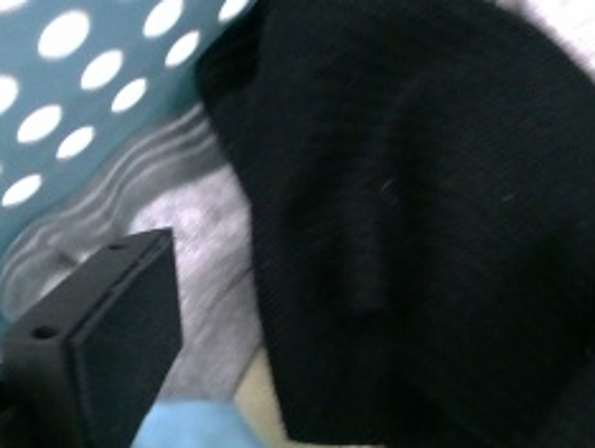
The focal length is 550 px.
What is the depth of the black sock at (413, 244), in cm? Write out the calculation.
Actual span ≈ 9.0 cm
Endpoints: (309, 441), (532, 23)
Apparent span = √((532 − 309)² + (441 − 23)²) = 474 px
Distance from the camera = focal length × actual span ÷ apparent span = 550 × 9.0 ÷ 474 = 10.4 cm
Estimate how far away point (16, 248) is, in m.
0.12
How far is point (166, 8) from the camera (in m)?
0.10
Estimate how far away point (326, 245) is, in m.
0.10
